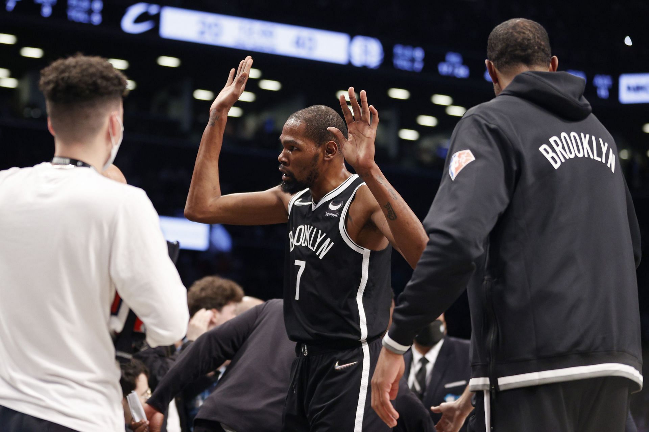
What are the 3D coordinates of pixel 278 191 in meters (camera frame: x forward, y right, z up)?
(3.97, -0.24, 0.13)

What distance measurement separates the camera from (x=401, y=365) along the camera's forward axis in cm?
265

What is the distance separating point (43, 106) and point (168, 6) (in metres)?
3.91

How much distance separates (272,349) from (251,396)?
278mm

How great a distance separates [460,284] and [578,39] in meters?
19.4

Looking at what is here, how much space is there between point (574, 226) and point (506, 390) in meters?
0.60

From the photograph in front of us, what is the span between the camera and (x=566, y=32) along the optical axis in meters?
20.2

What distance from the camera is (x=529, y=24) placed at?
2824mm

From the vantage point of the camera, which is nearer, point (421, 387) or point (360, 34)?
point (421, 387)

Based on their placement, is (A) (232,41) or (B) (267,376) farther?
(A) (232,41)

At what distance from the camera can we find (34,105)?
17000mm

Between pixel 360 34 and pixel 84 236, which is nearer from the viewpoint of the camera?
pixel 84 236

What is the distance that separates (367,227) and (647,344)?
16.3 metres

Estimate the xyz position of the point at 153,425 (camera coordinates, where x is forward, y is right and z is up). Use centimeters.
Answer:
(386, -89, -109)

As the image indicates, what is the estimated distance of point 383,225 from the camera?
11.0 ft

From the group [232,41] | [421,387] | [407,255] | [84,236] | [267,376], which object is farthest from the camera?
[232,41]

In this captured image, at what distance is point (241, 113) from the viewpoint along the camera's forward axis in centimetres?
2038

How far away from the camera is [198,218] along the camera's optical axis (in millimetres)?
3912

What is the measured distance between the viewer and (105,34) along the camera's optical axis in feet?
53.3

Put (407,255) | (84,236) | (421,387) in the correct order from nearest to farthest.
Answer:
(84,236) < (407,255) < (421,387)

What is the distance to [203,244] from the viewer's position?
709 inches

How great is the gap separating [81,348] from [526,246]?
1.45m

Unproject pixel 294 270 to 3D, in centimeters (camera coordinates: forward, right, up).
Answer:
(358, -14, -26)
